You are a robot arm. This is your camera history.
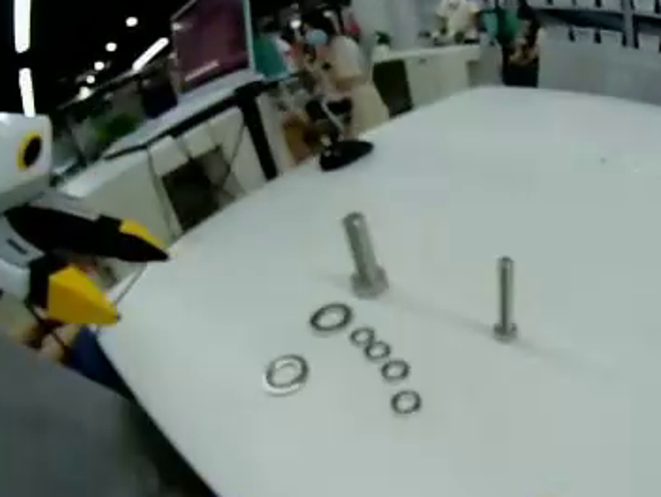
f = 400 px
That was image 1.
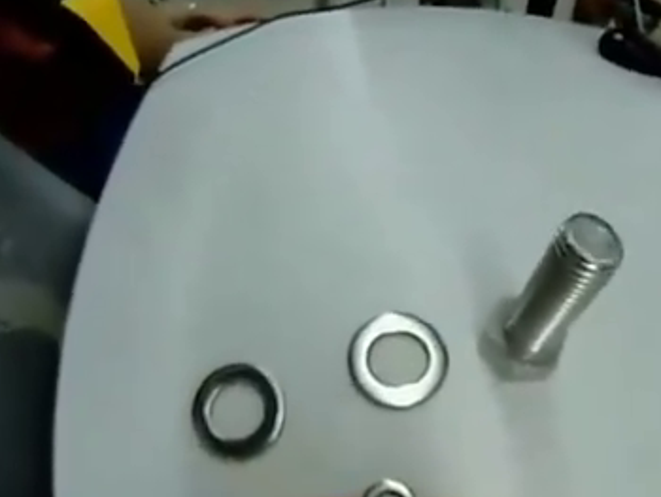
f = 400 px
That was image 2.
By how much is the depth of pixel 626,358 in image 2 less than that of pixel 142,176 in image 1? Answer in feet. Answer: 6
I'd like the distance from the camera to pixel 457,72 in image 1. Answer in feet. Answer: 10
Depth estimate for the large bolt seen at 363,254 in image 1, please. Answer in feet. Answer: 1
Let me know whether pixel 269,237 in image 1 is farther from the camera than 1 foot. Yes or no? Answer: yes
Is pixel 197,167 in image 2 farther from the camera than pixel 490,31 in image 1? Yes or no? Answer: no
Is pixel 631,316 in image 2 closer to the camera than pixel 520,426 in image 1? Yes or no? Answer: yes
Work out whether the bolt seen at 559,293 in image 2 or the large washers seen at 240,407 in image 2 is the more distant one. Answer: large washers
